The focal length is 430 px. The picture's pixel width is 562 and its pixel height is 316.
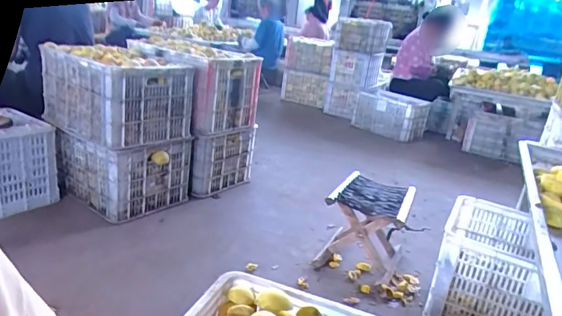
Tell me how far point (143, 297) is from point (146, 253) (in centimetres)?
18.7

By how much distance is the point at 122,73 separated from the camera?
126.3 cm

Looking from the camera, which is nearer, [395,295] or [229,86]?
[395,295]

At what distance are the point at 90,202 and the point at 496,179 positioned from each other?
7.569ft

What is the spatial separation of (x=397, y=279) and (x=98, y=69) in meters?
1.139

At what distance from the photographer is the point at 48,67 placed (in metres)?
1.477

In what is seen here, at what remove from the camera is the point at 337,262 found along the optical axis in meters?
1.434

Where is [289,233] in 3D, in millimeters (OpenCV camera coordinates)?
(33, 274, 1564)

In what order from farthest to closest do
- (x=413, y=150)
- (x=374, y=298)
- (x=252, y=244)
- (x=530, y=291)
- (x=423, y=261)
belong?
(x=413, y=150), (x=423, y=261), (x=252, y=244), (x=374, y=298), (x=530, y=291)

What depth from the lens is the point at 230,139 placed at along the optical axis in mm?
1704

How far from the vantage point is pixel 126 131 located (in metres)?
1.323

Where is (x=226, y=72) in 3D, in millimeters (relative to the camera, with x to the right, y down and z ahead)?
(-193, -304, 1522)

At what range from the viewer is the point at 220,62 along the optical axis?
149.8cm

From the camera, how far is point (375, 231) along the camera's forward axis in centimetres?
140.3

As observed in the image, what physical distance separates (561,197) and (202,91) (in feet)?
3.751

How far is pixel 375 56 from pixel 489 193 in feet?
3.535

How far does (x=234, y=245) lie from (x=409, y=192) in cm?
59.2

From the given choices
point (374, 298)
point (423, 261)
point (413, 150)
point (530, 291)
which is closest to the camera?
point (530, 291)

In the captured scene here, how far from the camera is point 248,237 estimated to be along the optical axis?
1.465 meters

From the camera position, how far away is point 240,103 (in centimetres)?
164.0

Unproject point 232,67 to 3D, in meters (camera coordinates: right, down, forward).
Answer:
(-0.184, -0.344, 1.630)

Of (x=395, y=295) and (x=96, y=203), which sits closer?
(x=395, y=295)

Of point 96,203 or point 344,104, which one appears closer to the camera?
point 96,203
